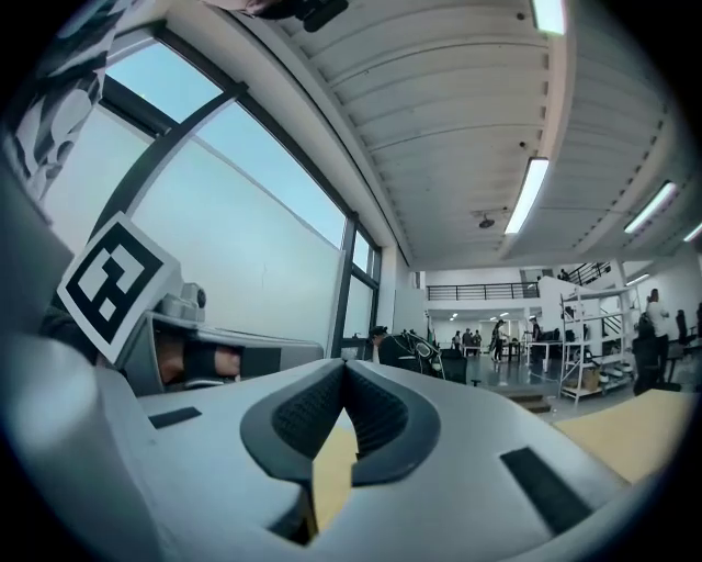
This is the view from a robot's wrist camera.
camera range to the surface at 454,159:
1.26 m.
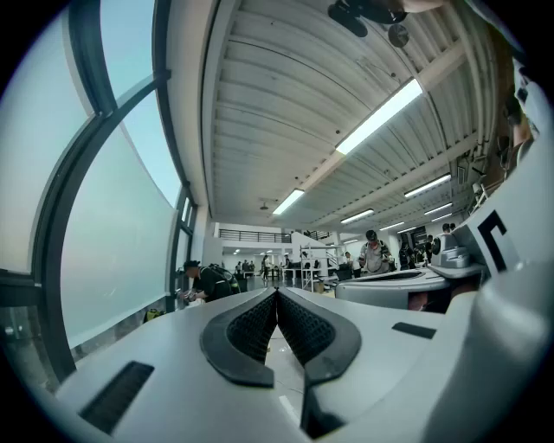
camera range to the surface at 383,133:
1.34 m.
